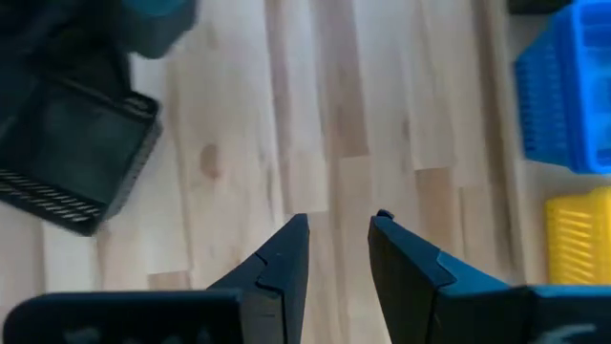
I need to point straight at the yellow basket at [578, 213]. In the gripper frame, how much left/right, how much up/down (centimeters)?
right 19; down 5

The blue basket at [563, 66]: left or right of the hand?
right

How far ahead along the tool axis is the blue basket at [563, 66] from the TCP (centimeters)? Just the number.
13

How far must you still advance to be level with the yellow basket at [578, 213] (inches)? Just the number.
4

